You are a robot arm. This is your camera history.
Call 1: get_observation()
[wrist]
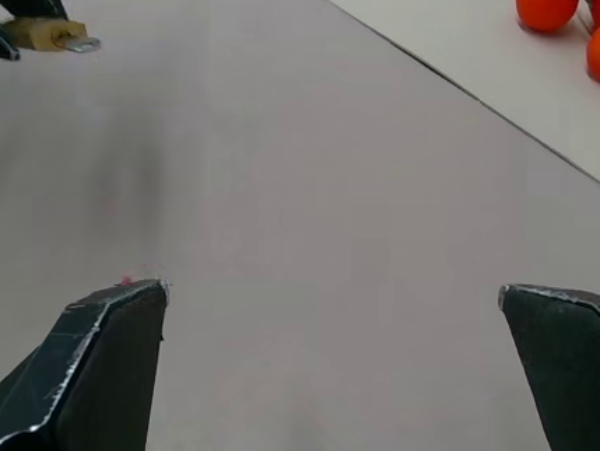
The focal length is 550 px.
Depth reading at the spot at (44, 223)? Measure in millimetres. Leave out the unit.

248

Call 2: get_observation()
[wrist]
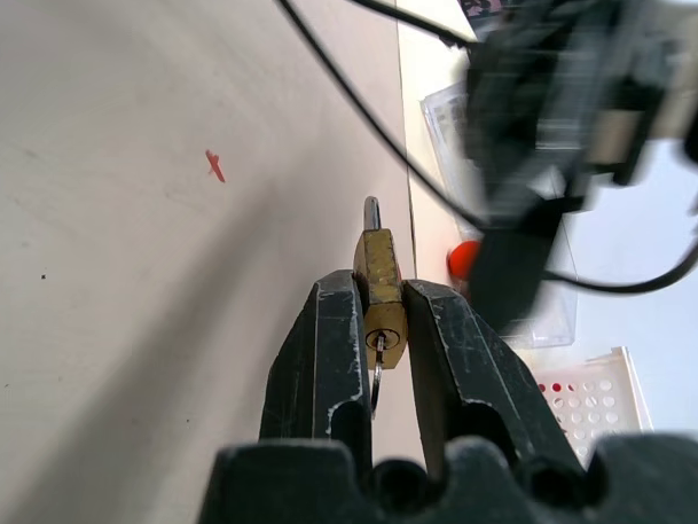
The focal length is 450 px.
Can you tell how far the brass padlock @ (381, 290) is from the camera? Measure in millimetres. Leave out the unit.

92

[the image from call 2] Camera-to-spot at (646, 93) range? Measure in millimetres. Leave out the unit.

128

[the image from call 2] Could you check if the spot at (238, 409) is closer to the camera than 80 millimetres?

No

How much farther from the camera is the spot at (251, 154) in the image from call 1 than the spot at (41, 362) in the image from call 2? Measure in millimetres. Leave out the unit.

149

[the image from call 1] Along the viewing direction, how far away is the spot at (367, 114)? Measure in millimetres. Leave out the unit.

296

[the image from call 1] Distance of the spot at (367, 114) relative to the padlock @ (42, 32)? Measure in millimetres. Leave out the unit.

160

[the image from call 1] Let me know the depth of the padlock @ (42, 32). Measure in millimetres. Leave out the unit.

201

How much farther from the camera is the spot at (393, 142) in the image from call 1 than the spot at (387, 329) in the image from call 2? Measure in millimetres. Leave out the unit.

189

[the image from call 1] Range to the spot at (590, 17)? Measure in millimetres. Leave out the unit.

350

